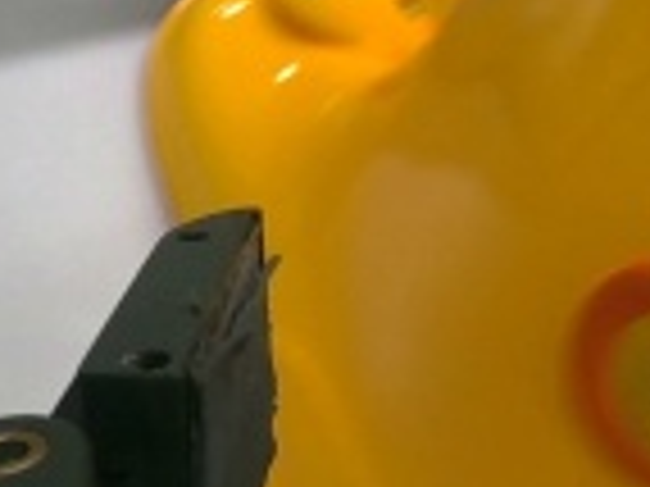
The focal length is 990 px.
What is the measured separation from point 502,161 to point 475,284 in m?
0.02

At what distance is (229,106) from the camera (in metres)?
0.27

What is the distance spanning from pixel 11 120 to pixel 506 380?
6.21 inches

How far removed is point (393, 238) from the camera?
0.674 ft

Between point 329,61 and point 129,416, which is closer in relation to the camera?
point 129,416

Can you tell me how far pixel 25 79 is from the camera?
27.9 cm

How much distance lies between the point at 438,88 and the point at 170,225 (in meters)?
0.10

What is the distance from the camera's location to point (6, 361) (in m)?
0.23

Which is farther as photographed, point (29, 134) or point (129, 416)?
point (29, 134)

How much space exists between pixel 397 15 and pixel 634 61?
0.13 metres

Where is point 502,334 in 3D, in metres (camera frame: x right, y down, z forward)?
(0.032, 0.017, 0.177)

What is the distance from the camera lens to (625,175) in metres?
0.15

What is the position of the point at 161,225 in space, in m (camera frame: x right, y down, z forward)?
(-0.043, -0.004, 0.271)

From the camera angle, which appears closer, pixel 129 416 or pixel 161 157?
pixel 129 416

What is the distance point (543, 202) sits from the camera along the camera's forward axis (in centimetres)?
16.8

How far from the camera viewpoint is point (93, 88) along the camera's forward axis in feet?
0.94

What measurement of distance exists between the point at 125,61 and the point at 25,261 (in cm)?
7.7

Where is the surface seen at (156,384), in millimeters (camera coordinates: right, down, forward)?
(-13, 11, 78)

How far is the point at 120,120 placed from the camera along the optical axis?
28.5cm

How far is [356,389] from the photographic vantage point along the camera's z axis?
213 mm

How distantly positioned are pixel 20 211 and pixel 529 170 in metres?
0.14
